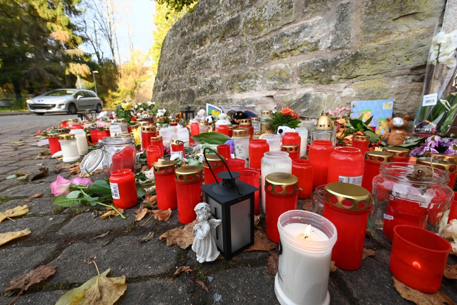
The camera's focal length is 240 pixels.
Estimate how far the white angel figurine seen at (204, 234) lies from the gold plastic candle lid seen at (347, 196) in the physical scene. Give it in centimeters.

21.9 cm

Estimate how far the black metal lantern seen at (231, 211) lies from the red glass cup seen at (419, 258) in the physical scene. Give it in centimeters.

26.9 cm

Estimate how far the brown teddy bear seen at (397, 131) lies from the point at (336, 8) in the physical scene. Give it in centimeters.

52.8 cm

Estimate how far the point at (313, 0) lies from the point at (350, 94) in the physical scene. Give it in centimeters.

42.1 cm

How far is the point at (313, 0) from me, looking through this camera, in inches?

39.0 in

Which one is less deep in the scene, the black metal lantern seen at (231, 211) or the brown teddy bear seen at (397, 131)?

the black metal lantern

